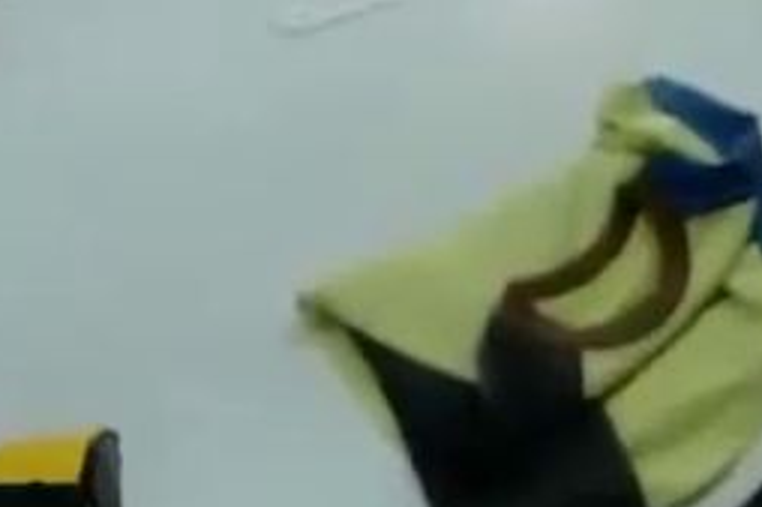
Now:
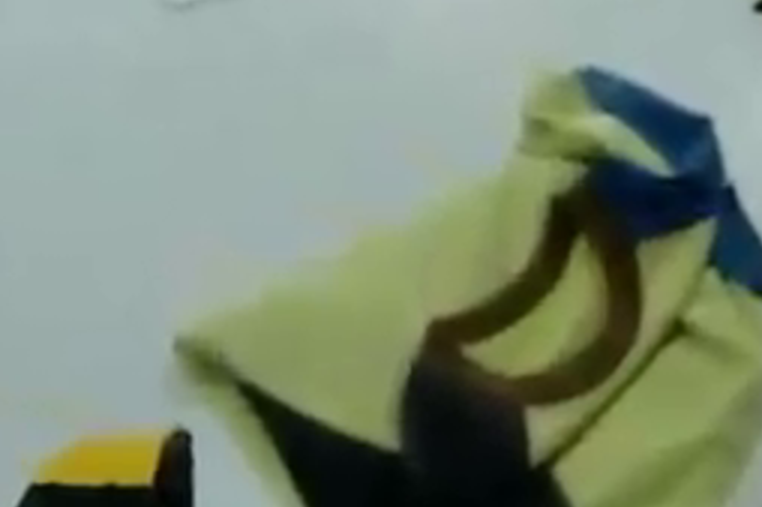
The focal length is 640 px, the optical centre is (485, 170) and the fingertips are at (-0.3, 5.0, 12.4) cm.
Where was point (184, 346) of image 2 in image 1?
[305, 302]
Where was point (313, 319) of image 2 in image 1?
[411, 280]
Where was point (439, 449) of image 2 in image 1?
[510, 384]
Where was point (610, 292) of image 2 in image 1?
[663, 260]
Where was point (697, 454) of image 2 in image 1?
[732, 396]
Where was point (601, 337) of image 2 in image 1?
[653, 296]
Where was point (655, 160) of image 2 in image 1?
[706, 151]
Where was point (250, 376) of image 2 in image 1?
[359, 324]
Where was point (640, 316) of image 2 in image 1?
[687, 280]
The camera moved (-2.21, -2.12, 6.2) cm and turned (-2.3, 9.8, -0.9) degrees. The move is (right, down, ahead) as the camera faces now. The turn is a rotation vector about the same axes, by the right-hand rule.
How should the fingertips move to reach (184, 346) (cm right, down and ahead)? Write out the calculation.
Same point in image 1: (305, 302)
Lens distortion: too large to triangulate
Depth ≈ 25.7 cm
Right of the camera ≈ -13.5 cm
Down from the camera ≈ 7.9 cm
From the fingertips = (right, down, depth) − fingertips = (-13.5, 7.9, 25.7) − (-0.3, 5.0, 12.4) = (-13.2, 2.9, 13.3) cm
Is that point where the fingertips would close? no
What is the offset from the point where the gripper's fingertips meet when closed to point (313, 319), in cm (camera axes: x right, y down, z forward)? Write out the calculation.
Same point in image 1: (411, 280)
Lens distortion: too large to triangulate
Depth ≈ 27.3 cm
Right of the camera ≈ -7.7 cm
Down from the camera ≈ 6.6 cm
From the fingertips = (right, down, depth) − fingertips = (-7.7, 6.6, 27.3) − (-0.3, 5.0, 12.4) = (-7.4, 1.6, 14.9) cm
Is that point where the fingertips would close? no
